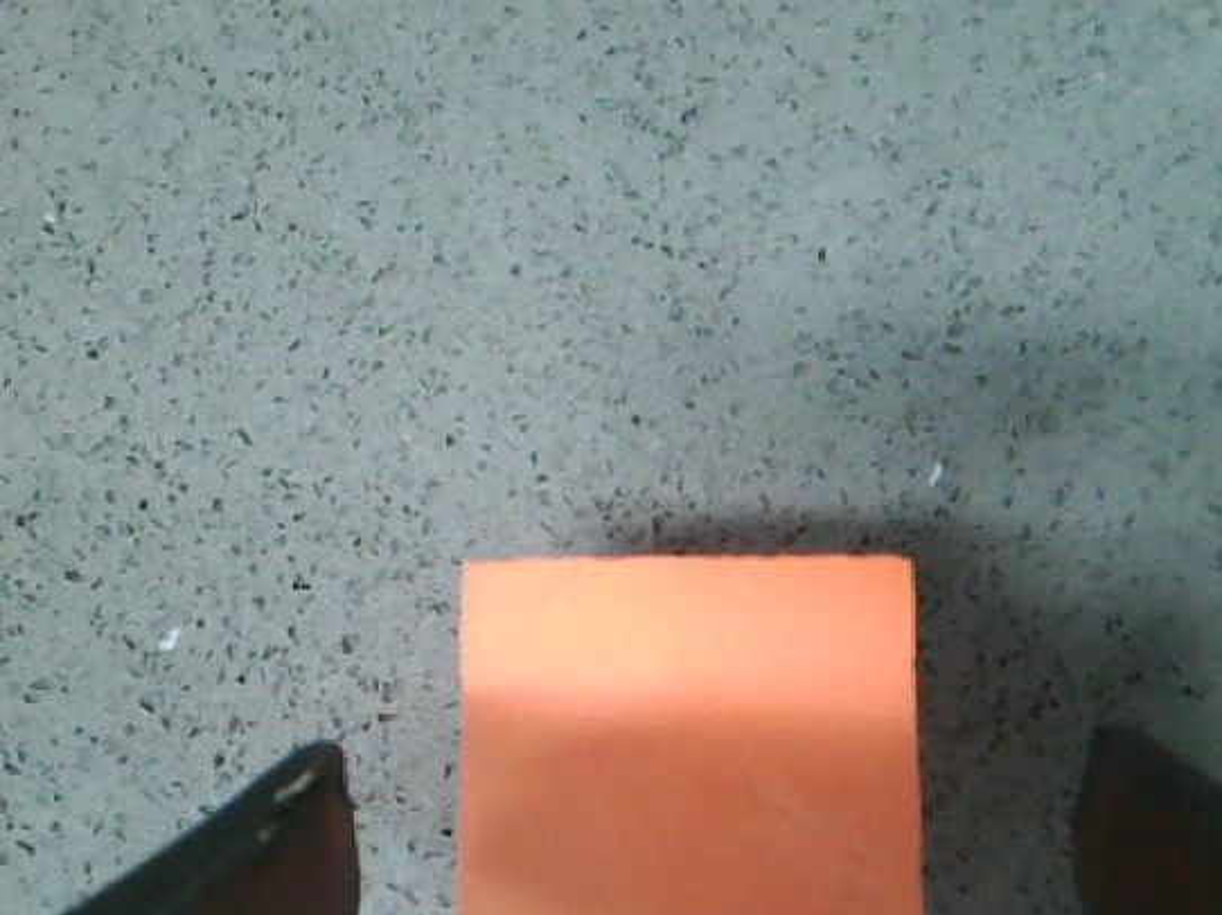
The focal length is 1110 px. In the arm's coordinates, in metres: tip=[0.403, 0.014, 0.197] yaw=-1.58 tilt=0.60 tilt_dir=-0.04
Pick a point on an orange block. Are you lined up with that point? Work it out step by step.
Orange block: pixel (693, 805)
Spot straight below the gripper: (738, 815)
Gap right in the image ≈ -0.006 m
Gap up in the image ≈ 0.001 m
Image right, in the arm's axes = (cos(yaw), sin(yaw)) = (cos(-1.58), sin(-1.58)) = (-0.009, -1.000)
Image up, in the arm's axes = (-sin(yaw), cos(yaw)) = (1.000, -0.009)
Move = gap right × image right + gap up × image up = -0.006 × (-0.009, -1.000) + 0.001 × (1.000, -0.009) = (0.001, 0.006) m
New position = tip + move = (0.403, 0.014) + (0.001, 0.006) = (0.404, 0.020) m
Distance to move = √(0.001² + 0.006²) = 0.006 m
Lined up (within 0.02 m)? 0.006 < 0.02, so yes
